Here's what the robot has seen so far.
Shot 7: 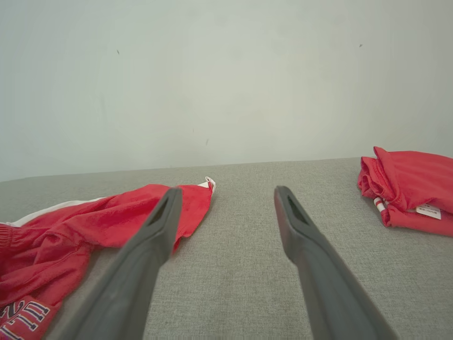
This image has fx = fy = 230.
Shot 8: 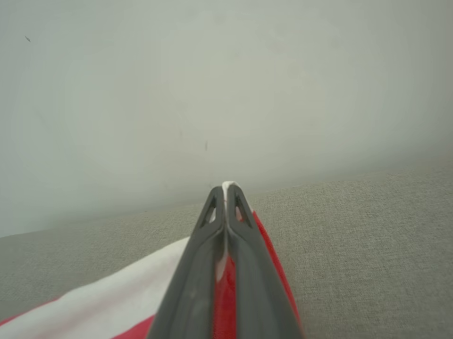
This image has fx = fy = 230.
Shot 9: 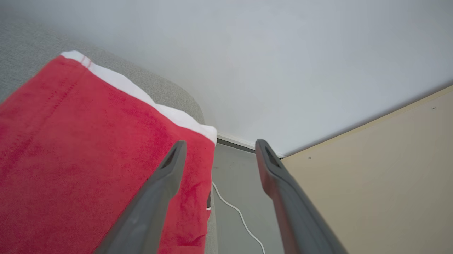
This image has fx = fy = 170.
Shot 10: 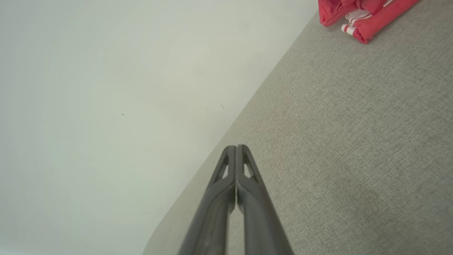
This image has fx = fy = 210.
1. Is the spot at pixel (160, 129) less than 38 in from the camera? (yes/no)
yes
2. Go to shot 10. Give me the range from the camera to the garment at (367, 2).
The camera is 8.2 in from the garment at (367, 2).
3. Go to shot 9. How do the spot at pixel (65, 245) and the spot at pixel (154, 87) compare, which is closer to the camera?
The spot at pixel (65, 245) is in front.
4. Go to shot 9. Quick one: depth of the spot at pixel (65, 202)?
Approximately 4.8 in.
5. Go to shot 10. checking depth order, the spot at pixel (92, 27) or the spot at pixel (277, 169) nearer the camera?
The spot at pixel (277, 169), it seems.
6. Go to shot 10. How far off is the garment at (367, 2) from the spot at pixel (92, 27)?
Approximately 23.3 in.
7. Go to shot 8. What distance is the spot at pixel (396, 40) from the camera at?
That's 10.6 in.
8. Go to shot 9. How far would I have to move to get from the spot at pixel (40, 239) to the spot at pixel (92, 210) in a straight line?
Looks like 1.3 in.
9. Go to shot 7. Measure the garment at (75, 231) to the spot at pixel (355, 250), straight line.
About 11.3 in, straight-line.
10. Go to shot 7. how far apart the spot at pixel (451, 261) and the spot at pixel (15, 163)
I'd say 41.7 in.
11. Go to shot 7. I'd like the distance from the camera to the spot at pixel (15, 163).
About 29.7 in.
